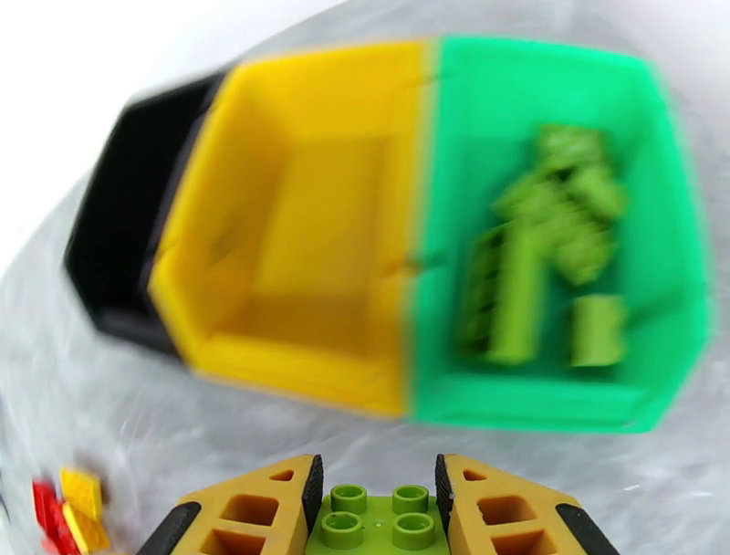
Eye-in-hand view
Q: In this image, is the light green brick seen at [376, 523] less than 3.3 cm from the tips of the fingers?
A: yes
